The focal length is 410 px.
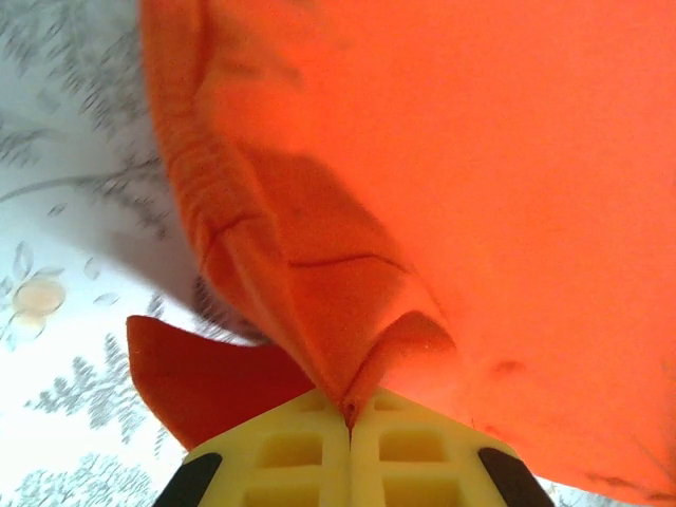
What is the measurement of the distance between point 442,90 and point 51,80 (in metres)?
0.167

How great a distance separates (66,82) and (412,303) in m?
0.170

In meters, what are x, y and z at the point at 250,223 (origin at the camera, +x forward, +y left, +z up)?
(0.162, 0.036, 0.012)

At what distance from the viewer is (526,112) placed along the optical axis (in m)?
0.241

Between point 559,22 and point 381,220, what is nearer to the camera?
point 381,220

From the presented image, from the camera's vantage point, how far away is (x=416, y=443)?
2.85 inches

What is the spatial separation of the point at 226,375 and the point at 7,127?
0.361 feet

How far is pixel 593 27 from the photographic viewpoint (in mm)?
250

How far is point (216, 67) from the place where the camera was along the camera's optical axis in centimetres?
15.1

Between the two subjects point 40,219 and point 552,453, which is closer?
point 40,219

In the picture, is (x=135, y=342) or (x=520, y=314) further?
(x=520, y=314)

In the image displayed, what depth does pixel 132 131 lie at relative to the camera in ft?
0.465

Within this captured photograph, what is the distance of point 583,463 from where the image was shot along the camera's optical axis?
0.344m

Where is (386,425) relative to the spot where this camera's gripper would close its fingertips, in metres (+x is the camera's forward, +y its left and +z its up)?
(-0.021, -0.006, 0.004)

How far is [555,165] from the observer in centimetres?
26.2

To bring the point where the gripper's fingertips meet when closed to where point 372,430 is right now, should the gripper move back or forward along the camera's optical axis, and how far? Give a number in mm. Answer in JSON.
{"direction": "back", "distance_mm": 23}

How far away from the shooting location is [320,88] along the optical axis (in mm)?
178

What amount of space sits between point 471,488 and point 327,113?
160mm

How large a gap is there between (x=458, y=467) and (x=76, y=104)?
149 mm

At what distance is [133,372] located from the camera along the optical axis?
149 millimetres

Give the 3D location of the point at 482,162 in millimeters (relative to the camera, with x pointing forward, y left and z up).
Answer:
(232, -79, 52)

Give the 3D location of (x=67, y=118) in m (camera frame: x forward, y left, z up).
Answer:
(0.131, 0.088, 0.044)

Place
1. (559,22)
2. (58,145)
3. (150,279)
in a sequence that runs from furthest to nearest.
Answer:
(559,22), (150,279), (58,145)

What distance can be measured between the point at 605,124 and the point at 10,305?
33.4 centimetres

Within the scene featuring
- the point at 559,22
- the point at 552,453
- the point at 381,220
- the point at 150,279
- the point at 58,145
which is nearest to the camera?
the point at 58,145

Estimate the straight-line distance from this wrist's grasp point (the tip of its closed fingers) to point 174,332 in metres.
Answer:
0.093

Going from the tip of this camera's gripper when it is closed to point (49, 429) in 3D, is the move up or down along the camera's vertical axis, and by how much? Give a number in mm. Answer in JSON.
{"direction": "down", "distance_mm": 26}
